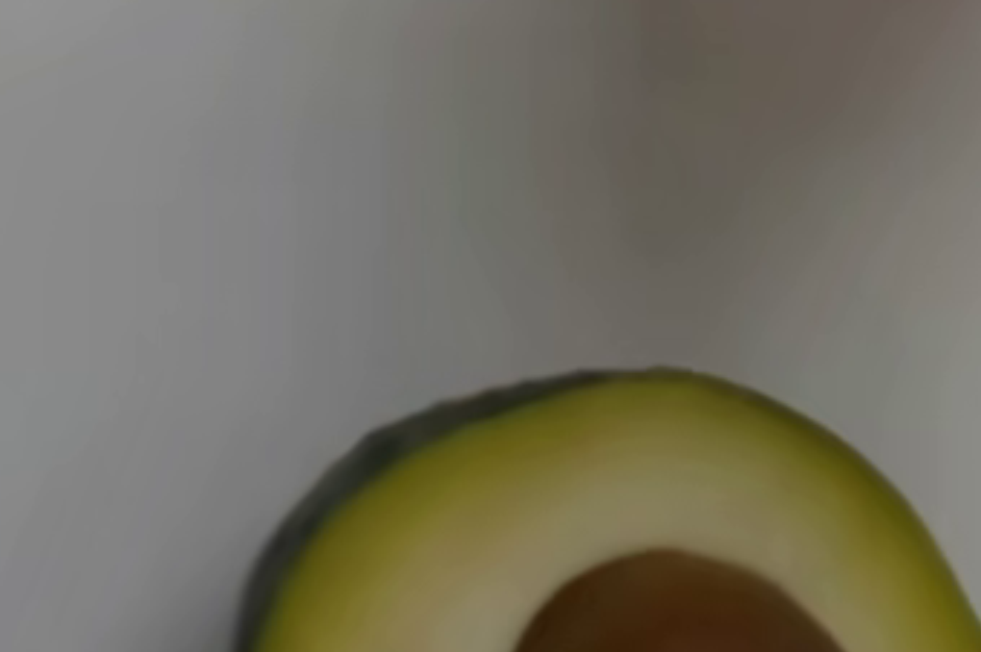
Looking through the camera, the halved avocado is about 13 cm away.
